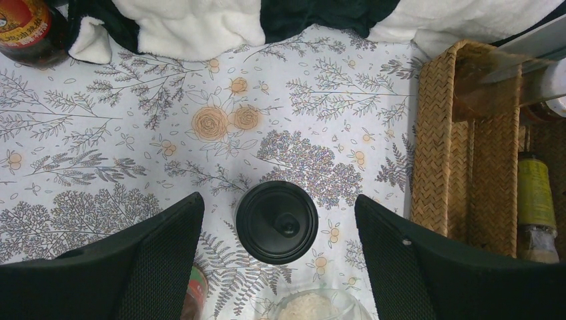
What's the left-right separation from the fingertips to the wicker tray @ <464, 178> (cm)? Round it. For the wicker tray @ <464, 178>: 23 centimetres to the right.
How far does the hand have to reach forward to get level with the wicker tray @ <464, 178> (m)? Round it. Around 0.14 metres to go.
